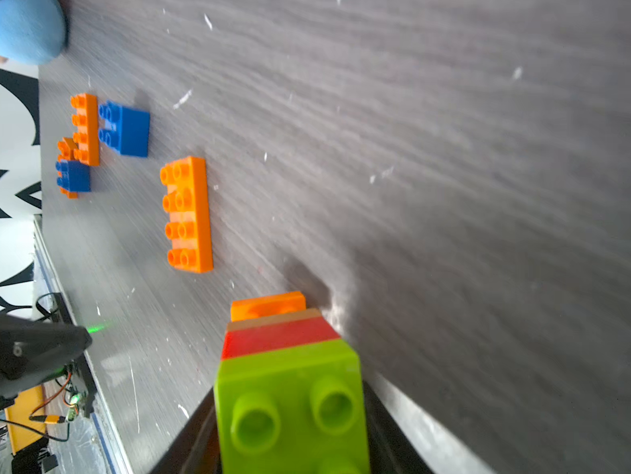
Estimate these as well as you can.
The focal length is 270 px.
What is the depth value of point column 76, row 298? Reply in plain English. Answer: About 40cm.
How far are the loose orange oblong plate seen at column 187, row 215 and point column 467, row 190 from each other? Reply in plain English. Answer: ~14cm
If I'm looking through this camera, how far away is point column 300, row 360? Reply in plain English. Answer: Its depth is about 7cm.
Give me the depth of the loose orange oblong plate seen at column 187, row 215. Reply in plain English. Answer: That's 16cm.
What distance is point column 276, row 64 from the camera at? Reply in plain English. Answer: The camera is 12cm from point column 276, row 64.
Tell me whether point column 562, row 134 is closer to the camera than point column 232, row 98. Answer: yes
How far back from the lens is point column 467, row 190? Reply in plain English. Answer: It's roughly 8cm from the lens.
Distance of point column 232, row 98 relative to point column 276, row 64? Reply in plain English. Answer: Straight line: 3cm.
